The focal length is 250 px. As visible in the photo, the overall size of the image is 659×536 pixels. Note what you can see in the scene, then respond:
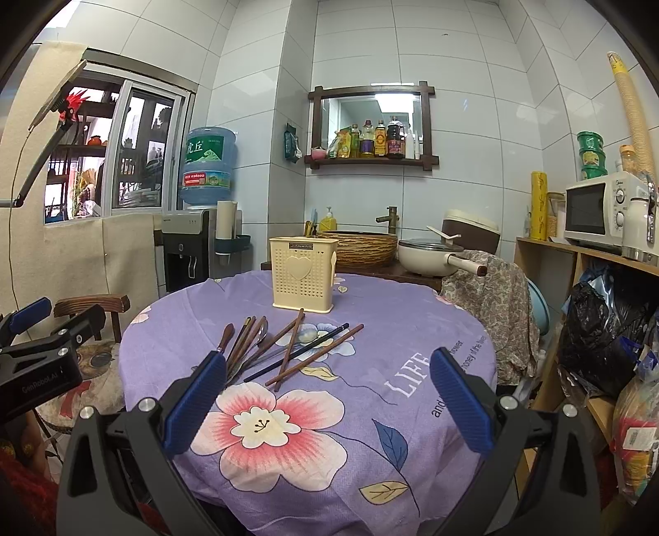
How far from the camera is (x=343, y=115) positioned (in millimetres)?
1328

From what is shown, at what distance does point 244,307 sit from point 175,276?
2.641 ft

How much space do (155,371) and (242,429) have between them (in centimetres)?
17.0

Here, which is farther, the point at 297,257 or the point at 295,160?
the point at 295,160

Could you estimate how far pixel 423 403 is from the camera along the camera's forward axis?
247mm

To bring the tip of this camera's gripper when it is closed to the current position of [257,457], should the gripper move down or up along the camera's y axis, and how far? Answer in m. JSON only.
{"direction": "down", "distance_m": 0.120}

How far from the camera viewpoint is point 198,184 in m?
0.982

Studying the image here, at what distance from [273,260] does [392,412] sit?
40.6 cm

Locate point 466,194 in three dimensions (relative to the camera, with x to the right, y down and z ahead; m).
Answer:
(0.762, -0.469, 1.194)

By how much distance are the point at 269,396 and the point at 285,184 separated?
119.6cm

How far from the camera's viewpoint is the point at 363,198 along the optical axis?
1.392 m

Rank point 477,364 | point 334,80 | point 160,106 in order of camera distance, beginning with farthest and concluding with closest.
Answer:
point 334,80, point 160,106, point 477,364

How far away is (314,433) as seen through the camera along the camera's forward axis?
0.687 ft

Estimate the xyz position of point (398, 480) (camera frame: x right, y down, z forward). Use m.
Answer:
(0.062, 0.178, 0.165)

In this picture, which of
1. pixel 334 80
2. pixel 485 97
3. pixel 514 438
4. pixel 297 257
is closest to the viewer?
pixel 514 438

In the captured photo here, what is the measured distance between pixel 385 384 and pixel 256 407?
0.155 m

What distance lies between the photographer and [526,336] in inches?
31.17

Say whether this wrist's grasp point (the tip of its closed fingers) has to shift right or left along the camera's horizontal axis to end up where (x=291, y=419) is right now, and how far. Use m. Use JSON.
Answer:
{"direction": "left", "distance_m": 0.040}

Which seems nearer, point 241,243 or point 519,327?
point 519,327

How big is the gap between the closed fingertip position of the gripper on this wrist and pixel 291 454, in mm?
134

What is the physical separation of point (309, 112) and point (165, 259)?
4.036 ft

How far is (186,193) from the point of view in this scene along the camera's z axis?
1.010 metres

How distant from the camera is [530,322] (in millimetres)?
793

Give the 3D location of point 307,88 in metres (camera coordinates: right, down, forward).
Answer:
(-0.138, -1.230, 1.292)

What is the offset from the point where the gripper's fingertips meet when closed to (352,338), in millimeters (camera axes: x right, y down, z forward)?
(39, 65, 295)

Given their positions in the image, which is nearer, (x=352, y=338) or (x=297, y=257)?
(x=352, y=338)

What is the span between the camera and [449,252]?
2.862 ft
